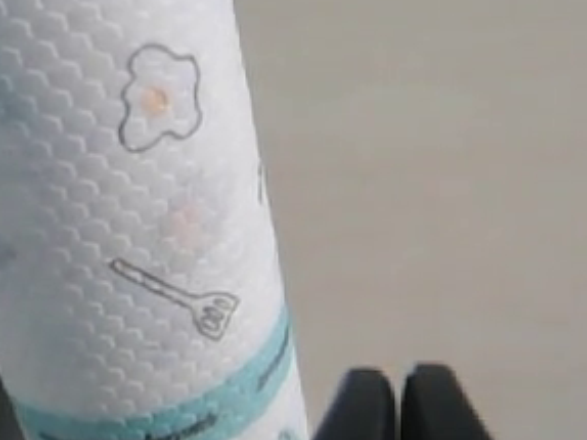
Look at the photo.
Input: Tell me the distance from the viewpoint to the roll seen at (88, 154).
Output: The roll seen at (88, 154) lies at roughly 22.2 cm from the camera.
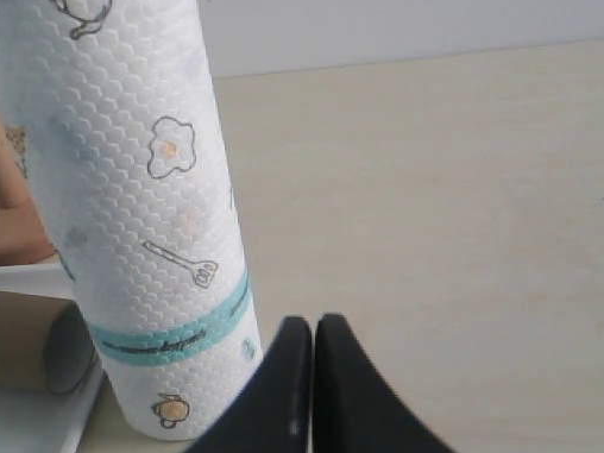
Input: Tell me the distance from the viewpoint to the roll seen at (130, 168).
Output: The roll seen at (130, 168) lies at roughly 21.3 cm from the camera.
